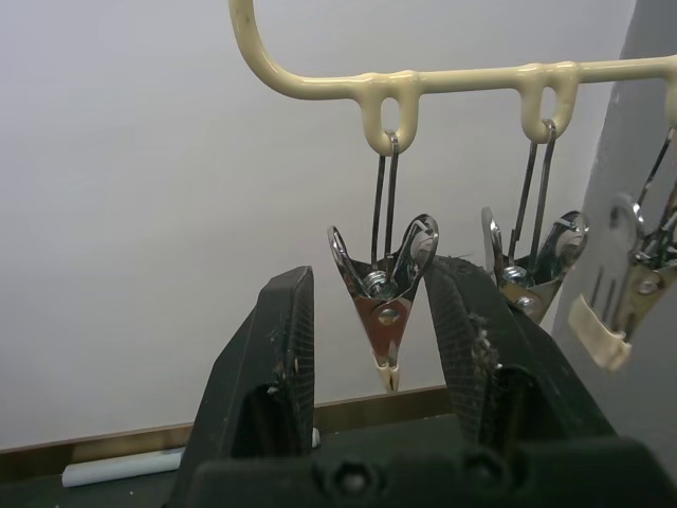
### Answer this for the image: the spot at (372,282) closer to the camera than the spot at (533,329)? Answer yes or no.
No.

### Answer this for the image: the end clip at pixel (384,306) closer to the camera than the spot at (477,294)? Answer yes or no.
No.

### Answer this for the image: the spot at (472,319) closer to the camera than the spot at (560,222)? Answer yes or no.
Yes.

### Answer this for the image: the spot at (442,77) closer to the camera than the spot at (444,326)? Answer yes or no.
No.

